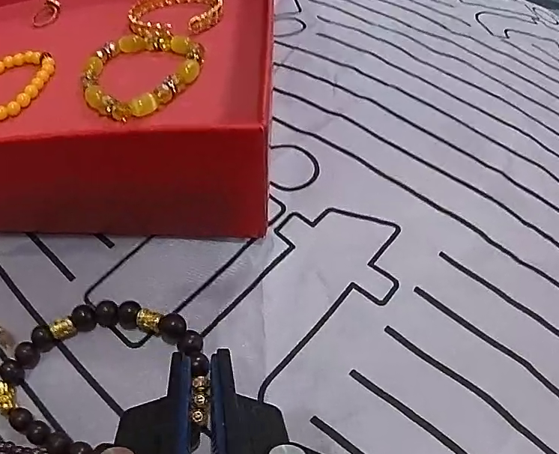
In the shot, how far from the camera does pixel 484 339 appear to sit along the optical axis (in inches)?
5.53

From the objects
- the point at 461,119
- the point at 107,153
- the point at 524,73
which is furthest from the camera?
the point at 524,73

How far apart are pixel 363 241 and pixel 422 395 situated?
2.29 inches

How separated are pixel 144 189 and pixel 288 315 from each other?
0.06 m

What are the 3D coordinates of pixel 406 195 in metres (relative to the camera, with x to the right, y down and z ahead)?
(0.050, -0.013, 0.178)

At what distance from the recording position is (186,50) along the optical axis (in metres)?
0.23

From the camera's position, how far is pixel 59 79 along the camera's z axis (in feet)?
0.74

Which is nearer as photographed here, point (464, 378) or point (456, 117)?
point (464, 378)

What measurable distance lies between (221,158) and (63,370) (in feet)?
0.27

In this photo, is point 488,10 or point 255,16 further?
point 488,10

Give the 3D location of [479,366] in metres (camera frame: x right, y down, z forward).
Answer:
(0.066, 0.043, 0.135)

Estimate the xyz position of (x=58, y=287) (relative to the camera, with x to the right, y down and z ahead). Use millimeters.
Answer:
(-77, 21, 148)

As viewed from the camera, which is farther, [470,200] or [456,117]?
[456,117]

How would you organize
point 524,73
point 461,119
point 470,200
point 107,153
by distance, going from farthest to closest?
point 524,73, point 461,119, point 470,200, point 107,153

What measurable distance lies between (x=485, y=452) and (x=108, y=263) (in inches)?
5.52

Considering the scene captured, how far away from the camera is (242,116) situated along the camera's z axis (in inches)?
7.92

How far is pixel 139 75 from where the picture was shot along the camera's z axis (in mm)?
224

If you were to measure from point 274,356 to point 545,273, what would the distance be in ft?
0.35

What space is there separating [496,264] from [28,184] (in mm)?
167

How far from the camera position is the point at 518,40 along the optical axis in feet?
0.88

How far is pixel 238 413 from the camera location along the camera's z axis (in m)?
0.09

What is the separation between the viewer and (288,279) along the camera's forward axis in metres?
0.15

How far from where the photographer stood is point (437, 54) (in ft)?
0.80
